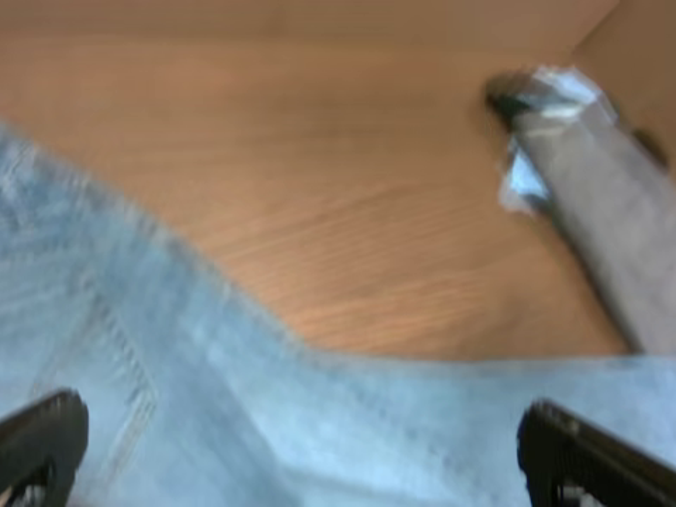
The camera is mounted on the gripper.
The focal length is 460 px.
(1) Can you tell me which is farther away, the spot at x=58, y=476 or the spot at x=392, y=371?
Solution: the spot at x=392, y=371
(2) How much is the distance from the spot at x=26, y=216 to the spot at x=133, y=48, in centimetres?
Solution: 26.3 cm
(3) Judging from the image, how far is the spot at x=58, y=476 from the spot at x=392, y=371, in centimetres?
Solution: 39.5 cm
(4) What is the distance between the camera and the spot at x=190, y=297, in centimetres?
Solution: 40.6 cm
